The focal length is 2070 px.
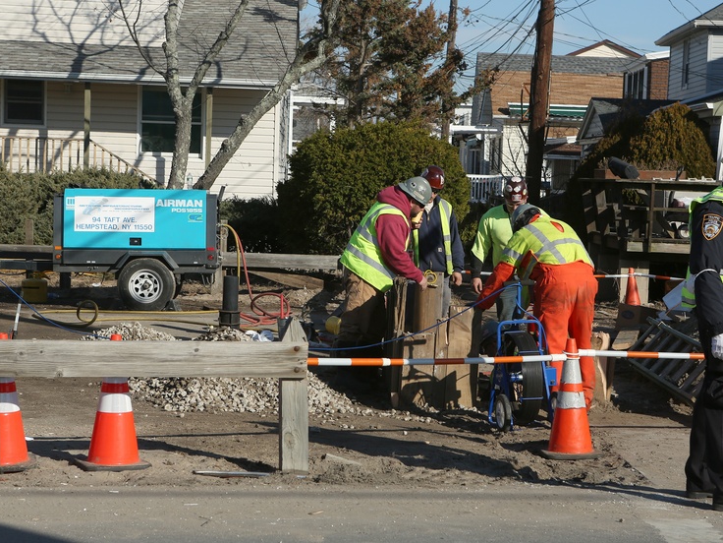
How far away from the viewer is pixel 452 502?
1174 centimetres

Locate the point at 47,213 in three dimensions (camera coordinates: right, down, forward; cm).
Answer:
(-592, -108, 3905)

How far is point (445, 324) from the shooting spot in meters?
17.1

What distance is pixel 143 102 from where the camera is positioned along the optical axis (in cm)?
4616

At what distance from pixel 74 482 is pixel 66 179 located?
28104 millimetres

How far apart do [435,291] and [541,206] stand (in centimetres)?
2679

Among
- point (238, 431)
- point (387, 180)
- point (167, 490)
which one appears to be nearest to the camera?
point (167, 490)

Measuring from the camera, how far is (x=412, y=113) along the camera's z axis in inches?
2284

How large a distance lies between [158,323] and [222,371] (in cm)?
1343

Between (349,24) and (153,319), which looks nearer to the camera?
(153,319)

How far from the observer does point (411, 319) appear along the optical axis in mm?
17137

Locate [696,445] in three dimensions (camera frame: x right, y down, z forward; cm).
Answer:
(191, 99, 1175)

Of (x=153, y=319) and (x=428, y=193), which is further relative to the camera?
(x=153, y=319)

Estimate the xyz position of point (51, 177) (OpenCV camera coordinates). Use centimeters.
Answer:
(-598, -181, 3996)

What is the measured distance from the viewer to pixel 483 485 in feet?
41.1

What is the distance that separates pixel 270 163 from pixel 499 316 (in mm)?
27749

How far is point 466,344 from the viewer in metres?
17.3

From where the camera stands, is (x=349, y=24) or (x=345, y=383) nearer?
(x=345, y=383)

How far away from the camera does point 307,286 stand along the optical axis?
34.5 meters

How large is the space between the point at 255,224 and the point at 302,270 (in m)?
3.59

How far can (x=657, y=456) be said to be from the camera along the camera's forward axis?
562 inches

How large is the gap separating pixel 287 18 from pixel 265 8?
87 cm

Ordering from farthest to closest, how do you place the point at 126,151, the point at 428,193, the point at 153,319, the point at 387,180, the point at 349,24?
the point at 349,24
the point at 126,151
the point at 387,180
the point at 153,319
the point at 428,193
